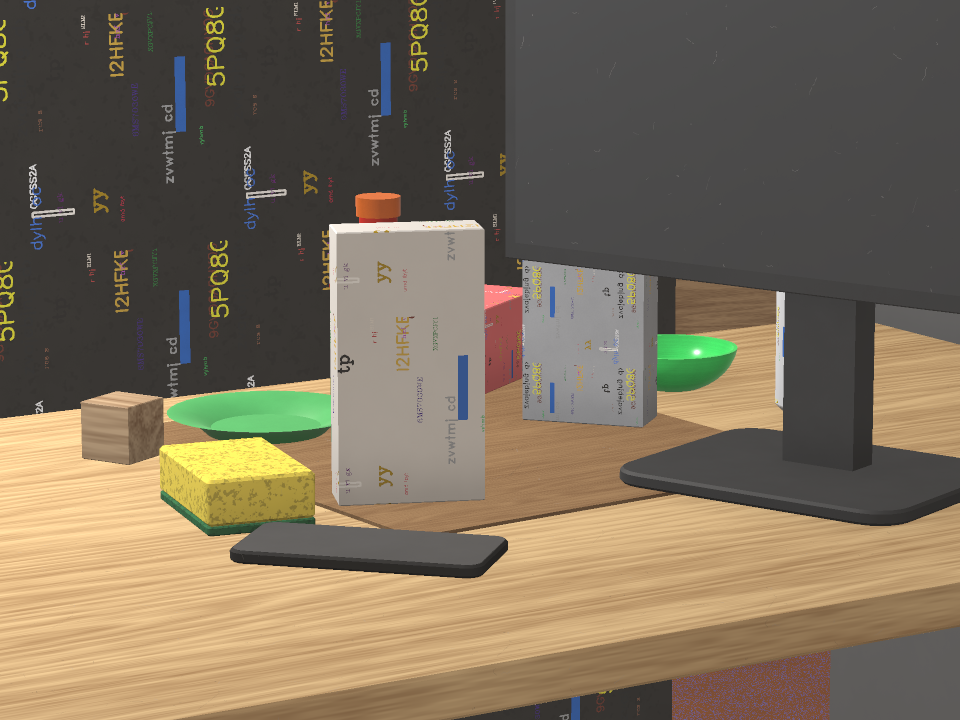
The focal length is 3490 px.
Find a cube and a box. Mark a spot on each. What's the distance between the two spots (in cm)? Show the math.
Cube: at (122, 427), depth: about 239.2 cm
Box: at (407, 362), depth: about 225.6 cm
Gap across the image: about 20.3 cm
Depth gap = 239.2 - 225.6 = 13.6 cm
Straight-line distance = sqrt(gap across the image^2 + depth gap^2) = sqrt(20.3^2 + 13.6^2) = 24.4 cm
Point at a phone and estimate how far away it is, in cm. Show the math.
Location: (370, 550)
Edges: (240, 542), (499, 558)
Apparent size = sqrt((499 - 240)^2 + (558 - 542)^2) = 259 px
Physical size: about 16.2 cm
Depth = focal length * physical size / apparent size = 3490 * 16.2 / 259 = 218.3 cm
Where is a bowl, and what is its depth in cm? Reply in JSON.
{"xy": [691, 361], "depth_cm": 260.0}
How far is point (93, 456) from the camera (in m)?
2.409
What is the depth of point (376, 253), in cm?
223.8
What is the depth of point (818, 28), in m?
2.268
